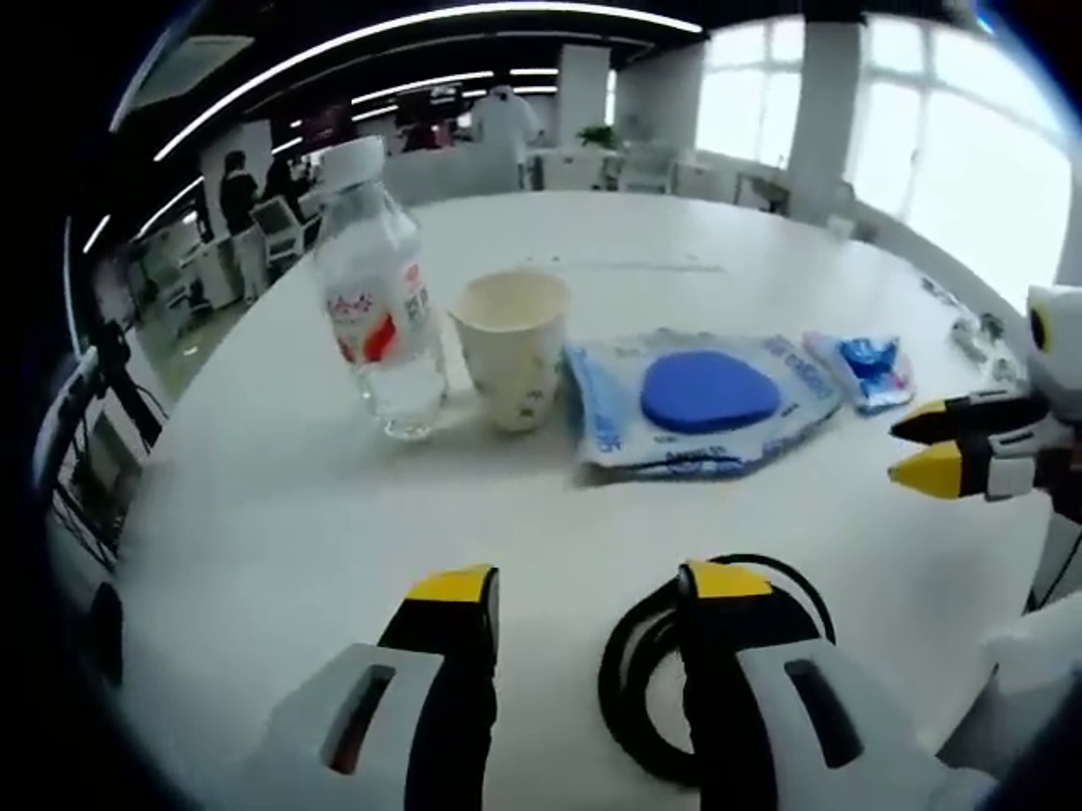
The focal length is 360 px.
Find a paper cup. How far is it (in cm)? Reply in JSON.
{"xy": [509, 313], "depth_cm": 21.3}
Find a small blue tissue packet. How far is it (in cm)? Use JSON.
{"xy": [678, 404], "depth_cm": 22.5}
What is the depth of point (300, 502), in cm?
17.2
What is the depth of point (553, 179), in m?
2.534
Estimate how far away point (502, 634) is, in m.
0.136
